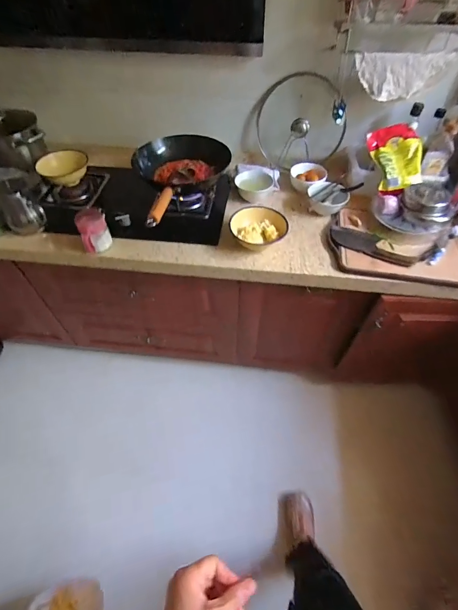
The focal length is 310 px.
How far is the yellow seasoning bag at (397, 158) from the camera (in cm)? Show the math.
Edges: (393, 124), (393, 193)
True size ≈ 22.0 cm
Size in the image = 193 − 124 = 69 px
Depth = focal length × true size ÷ size in the image = 310 × 22.0 ÷ 69 = 98.8 cm
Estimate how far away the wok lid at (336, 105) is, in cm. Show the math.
Edges: (285, 75), (284, 169)
True size ≈ 32.1 cm
Size in the image = √((285 − 284)² + (169 − 75)²) = 94 px
Depth = focal length × true size ÷ size in the image = 310 × 32.1 ÷ 94 = 105.9 cm
